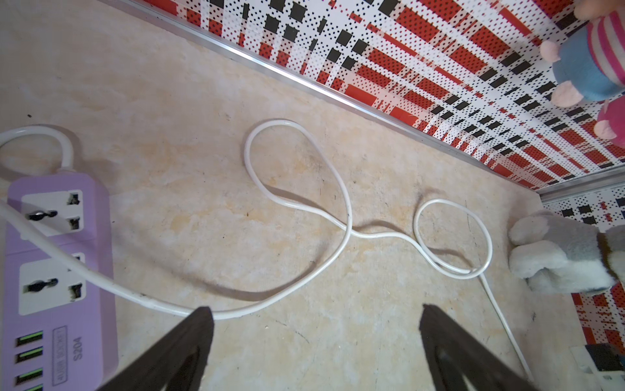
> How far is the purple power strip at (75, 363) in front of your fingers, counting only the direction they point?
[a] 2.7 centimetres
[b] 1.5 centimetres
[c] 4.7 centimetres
a
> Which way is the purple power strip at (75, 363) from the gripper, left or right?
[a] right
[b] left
b
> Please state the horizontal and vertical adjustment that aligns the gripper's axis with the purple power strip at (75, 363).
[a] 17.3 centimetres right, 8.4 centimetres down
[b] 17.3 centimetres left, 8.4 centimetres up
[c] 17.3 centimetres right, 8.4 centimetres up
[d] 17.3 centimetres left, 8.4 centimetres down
d
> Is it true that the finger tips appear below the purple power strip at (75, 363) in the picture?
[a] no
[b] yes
a
